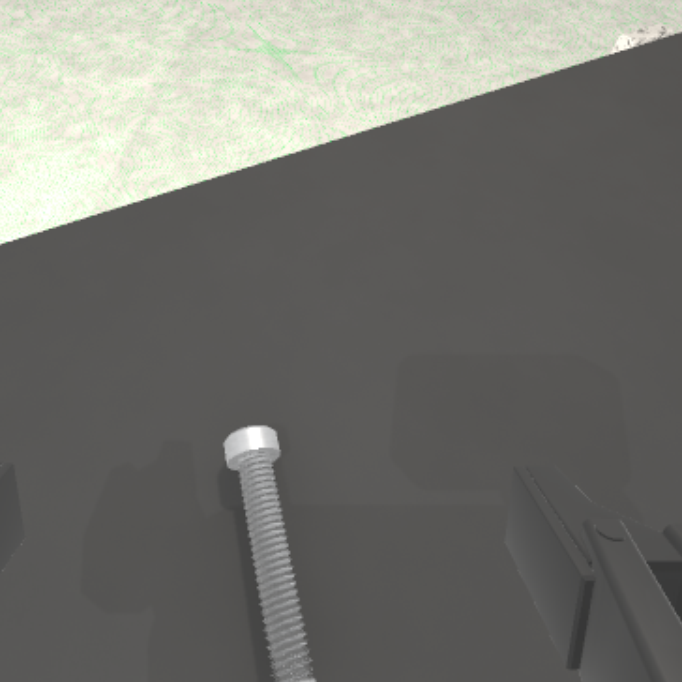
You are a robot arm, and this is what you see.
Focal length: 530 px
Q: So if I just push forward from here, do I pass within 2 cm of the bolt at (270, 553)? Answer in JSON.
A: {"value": false}
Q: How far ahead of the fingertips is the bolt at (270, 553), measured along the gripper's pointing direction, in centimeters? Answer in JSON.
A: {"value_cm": 3.6}
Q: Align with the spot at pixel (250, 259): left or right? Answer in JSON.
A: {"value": "left"}
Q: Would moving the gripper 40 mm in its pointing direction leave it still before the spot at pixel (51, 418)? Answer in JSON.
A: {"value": true}
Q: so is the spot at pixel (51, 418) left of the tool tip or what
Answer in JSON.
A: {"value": true}
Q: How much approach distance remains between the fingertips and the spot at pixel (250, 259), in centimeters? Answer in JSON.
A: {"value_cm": 14.9}
